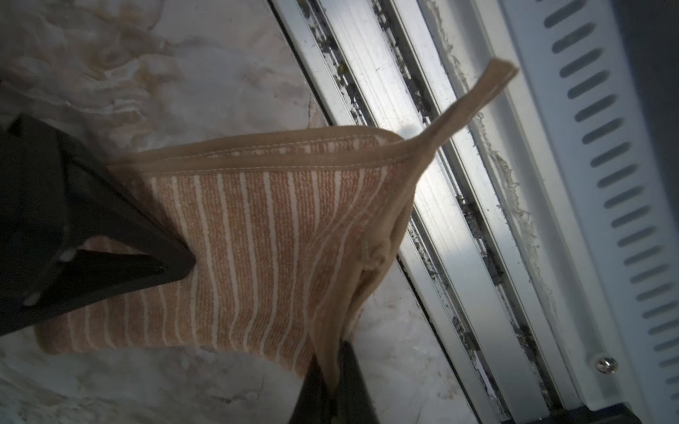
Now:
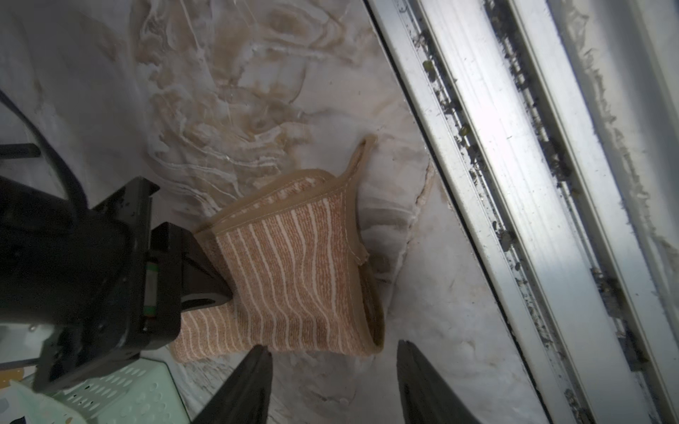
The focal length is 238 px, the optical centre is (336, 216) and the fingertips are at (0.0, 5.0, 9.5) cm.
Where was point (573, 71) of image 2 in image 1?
[419, 6]
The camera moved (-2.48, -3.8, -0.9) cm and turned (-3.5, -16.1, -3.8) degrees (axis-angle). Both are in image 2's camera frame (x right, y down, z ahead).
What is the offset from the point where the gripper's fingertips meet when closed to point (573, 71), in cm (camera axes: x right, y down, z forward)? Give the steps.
Same point in image 1: (419, 6)
Lens distortion: small
With the camera's turn undone = (419, 6) rotated by (3.5, 16.1, 3.8) degrees = (533, -52)
Parallax in y = -52 - 71 = -123 px
Pixels from centre = -52 - 216 = -268 px
Depth = (focal length * move down - pixels from centre * move ahead) / parallax = (238 * (-3.8) - (-268) * (-0.9)) / (-123) = (-904.4 - 241.2) / (-123) = -1145.6 / (-123) = 9.3 cm
Right of the camera ~ 9.3 cm
Down from the camera ~ -5.3 cm
From the fingertips = (right, down, depth) - fingertips = (9.3, -5.3, 9.3) - (0.0, 5.0, 9.5) = (9.3, -10.3, -0.2) cm
Would the fingertips close on that exact spot? no
